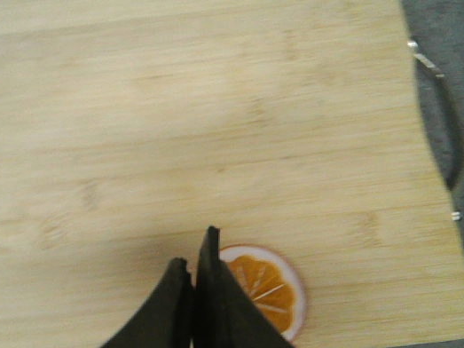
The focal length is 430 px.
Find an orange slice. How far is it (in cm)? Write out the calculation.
Pixel: (271, 283)
Edges: (241, 245), (302, 322)
Size in pixels = √((302 − 241)² + (322 − 245)²) = 98 px
True size ≈ 5.2 cm
Depth = focal length × true size ÷ size in pixels = 430 × 5.2 ÷ 98 = 22.8 cm
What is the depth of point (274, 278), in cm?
23.5
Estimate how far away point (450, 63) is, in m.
0.27
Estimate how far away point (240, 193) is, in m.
0.25
